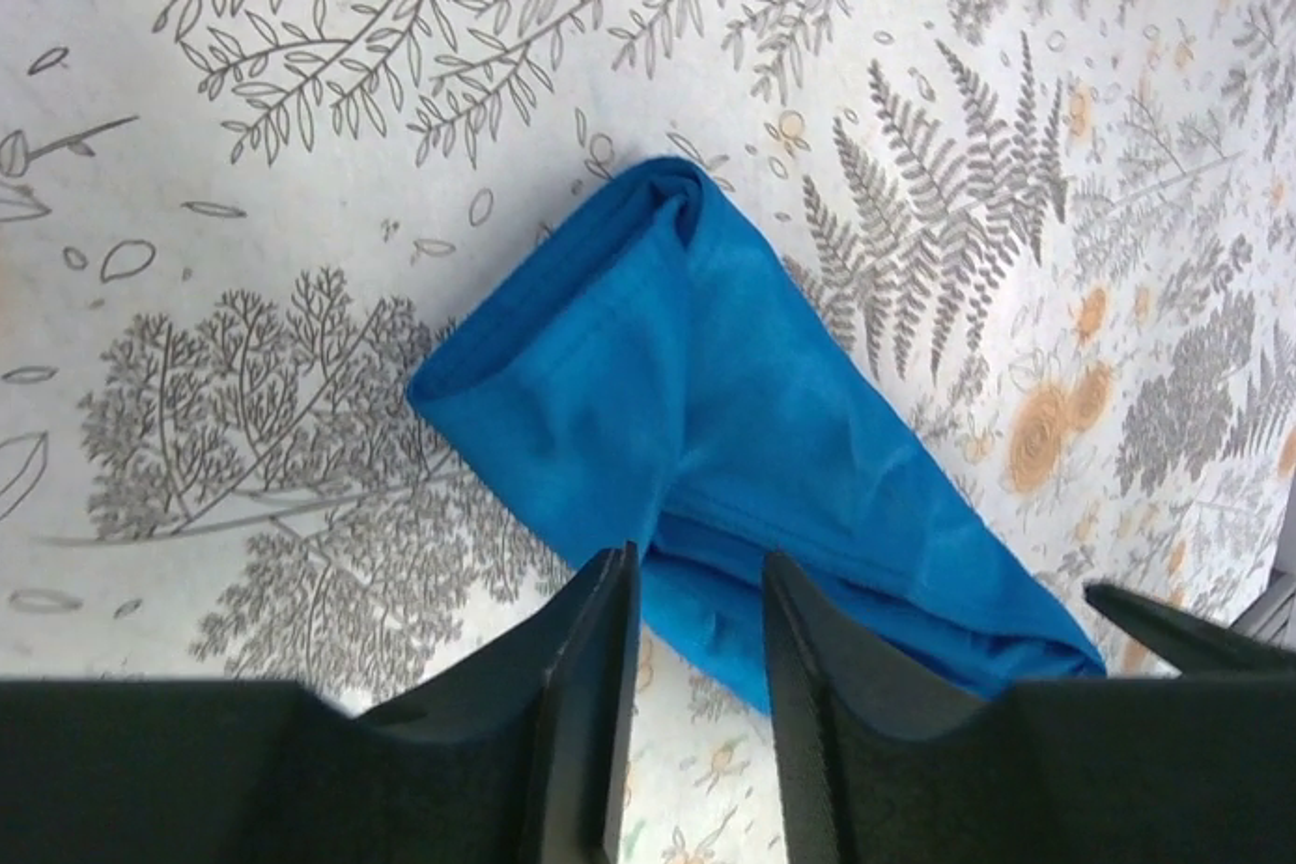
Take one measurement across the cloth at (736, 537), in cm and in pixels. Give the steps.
Actual size ≈ 8.9 cm
Edge pixels: (648, 621), (885, 399)
Apparent size = √((885 − 648)² + (621 − 399)²) = 325 px
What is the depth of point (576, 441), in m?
0.162
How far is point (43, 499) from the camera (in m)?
0.125
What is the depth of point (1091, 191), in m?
0.300
